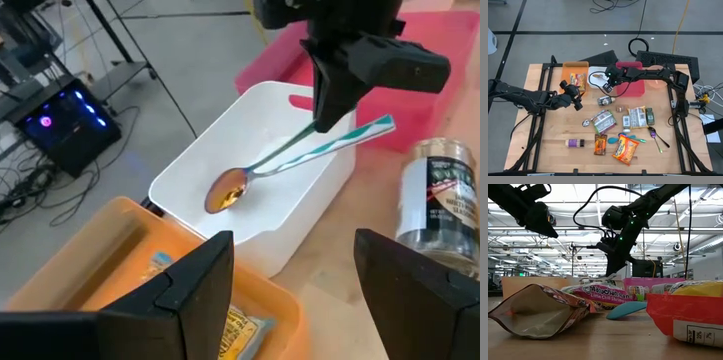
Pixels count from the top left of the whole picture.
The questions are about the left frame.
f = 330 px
> Tell me the along-axis distance from the gripper's tips to the jar at (440, 204).
12.1 cm
> can u tell if the teal-and-white spoon at (347, 142) is left or right of gripper
right
> remaining gripper advance to the teal-and-white spoon at (347, 142)?
19.1 cm
